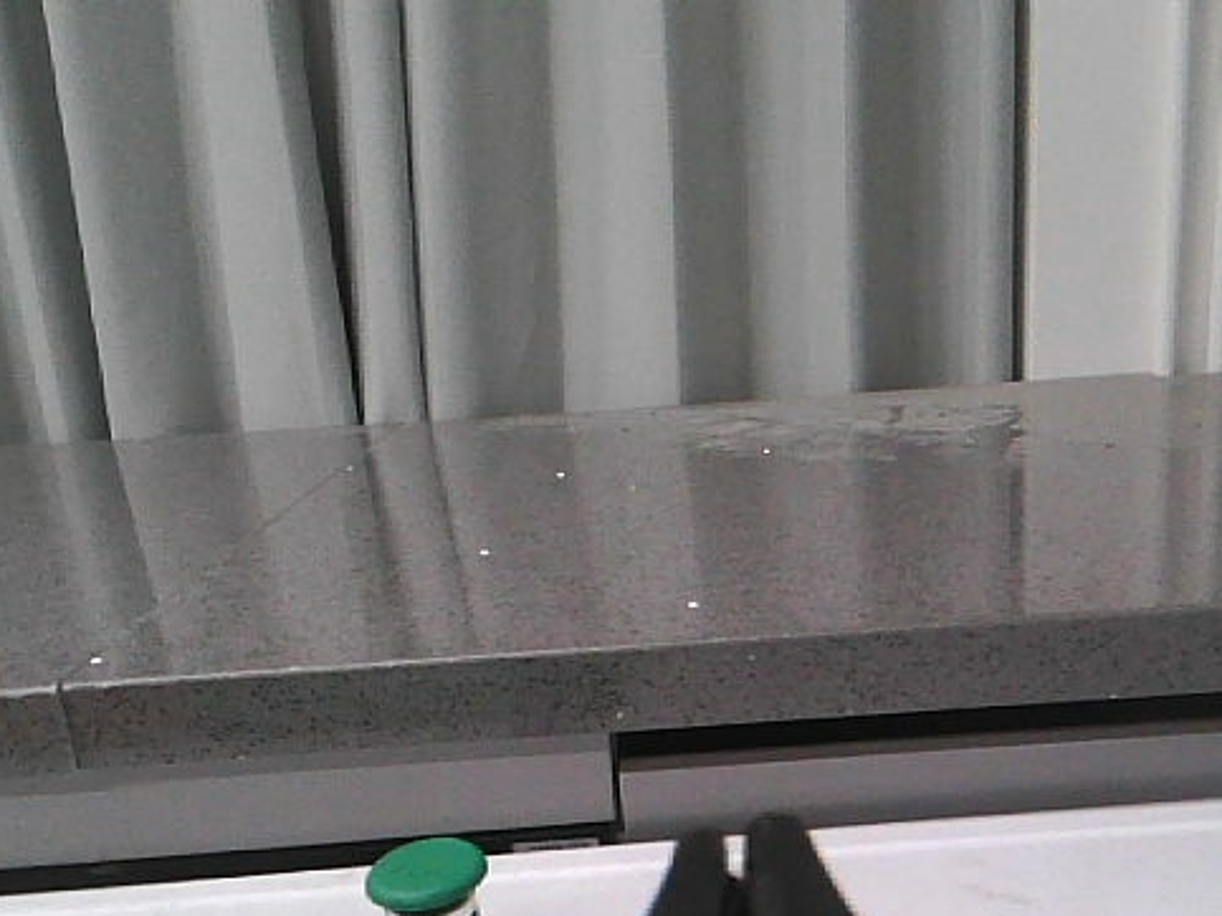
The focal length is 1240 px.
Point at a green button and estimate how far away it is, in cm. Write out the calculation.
Position in the image: (428, 874)
Edges: (365, 889), (486, 862)
Span in pixels = sqrt((486 - 365)^2 + (889 - 862)^2) = 124 px
True span: about 3.8 cm
Depth = focal length * true span / span in pixels = 1240 * 3.8 / 124 = 38.0 cm
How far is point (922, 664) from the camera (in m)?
0.530
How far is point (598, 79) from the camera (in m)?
1.053
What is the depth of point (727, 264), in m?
1.112
